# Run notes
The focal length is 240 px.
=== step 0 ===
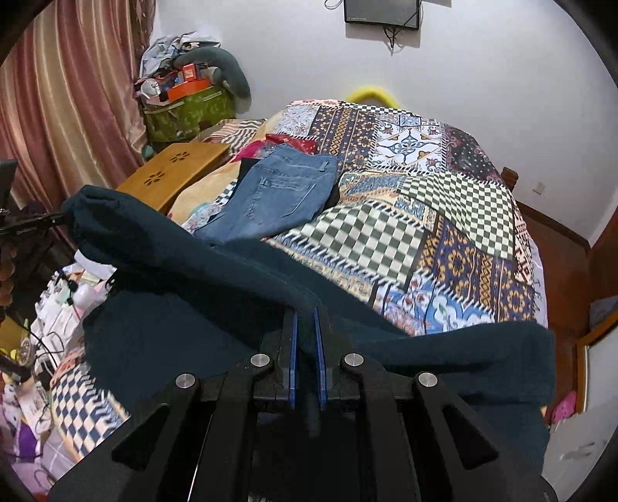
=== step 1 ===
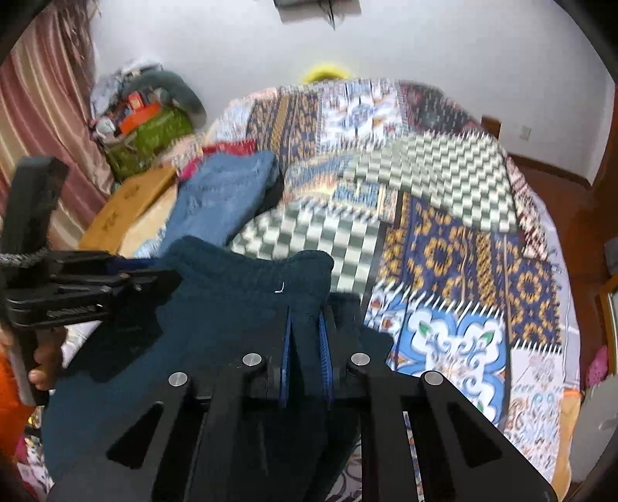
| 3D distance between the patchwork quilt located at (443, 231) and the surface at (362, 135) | 27.2 centimeters |
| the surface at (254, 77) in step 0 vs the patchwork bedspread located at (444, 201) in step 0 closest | the patchwork bedspread located at (444, 201) in step 0 |
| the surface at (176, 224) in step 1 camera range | 37.7 centimeters |
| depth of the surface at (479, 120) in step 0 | 92.1 centimeters |
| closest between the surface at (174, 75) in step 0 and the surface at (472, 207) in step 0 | the surface at (472, 207) in step 0 |
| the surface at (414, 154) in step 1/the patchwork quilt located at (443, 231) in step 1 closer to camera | the patchwork quilt located at (443, 231) in step 1 |
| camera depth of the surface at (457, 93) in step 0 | 87.5 centimeters |
